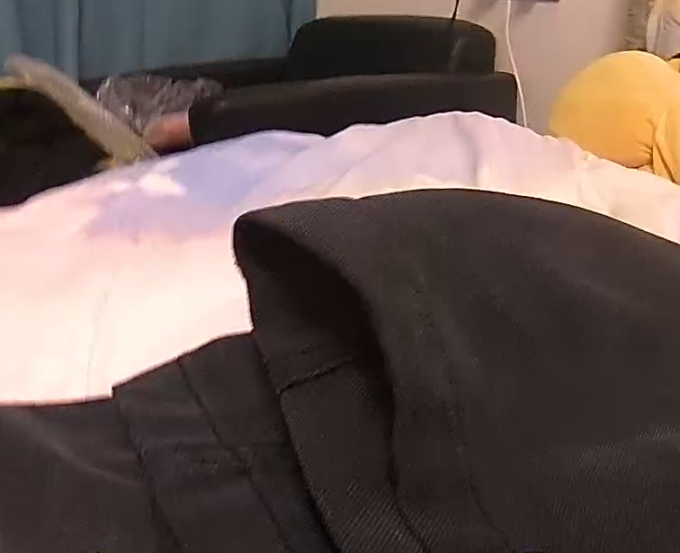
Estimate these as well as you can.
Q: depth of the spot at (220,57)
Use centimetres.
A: Roughly 166.2 centimetres.
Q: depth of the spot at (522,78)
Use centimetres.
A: Roughly 136.1 centimetres.
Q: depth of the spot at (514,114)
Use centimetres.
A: Roughly 133.1 centimetres.
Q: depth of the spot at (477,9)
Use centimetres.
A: Roughly 138.9 centimetres.
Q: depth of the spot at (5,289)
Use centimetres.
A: Roughly 31.7 centimetres.
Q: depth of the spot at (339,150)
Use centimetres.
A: Roughly 52.3 centimetres.
